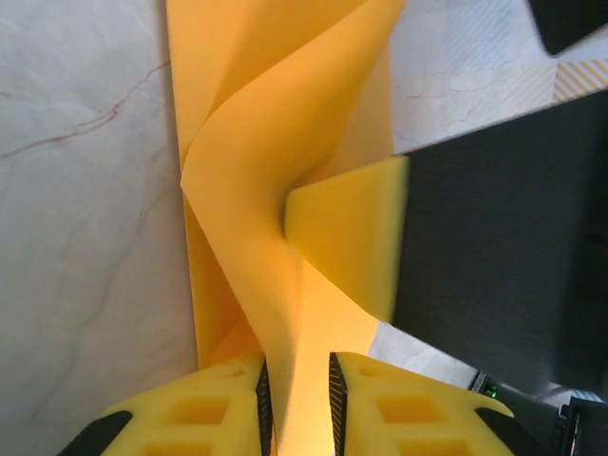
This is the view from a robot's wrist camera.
Input: What's the depth to the spot at pixel [427, 47], in cm? Round it.
Output: 16 cm
Input: What's the depth to the spot at pixel [140, 286], in cm? Round it.
Output: 8 cm
Input: What's the depth to the spot at pixel [408, 313], in cm? Round it.
Output: 8 cm
Input: What's the depth to the spot at pixel [91, 342], in cm? Round it.
Output: 7 cm
